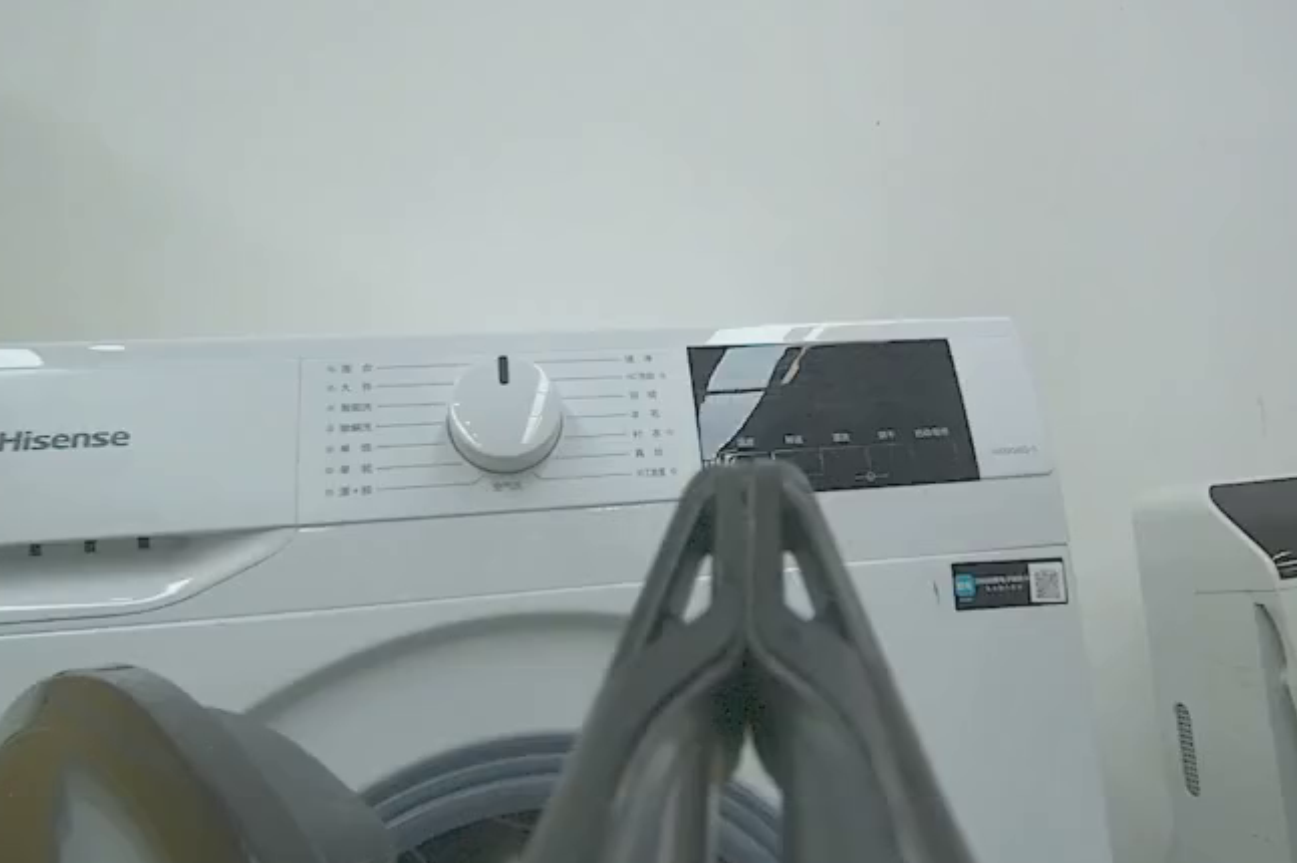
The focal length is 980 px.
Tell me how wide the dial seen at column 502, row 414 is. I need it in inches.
2.1 inches.
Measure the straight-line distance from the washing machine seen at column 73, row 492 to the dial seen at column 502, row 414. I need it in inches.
7.6 inches.
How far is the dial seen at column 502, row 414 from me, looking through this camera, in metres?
0.472 metres.
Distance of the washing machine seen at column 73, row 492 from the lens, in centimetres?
43.7 centimetres.
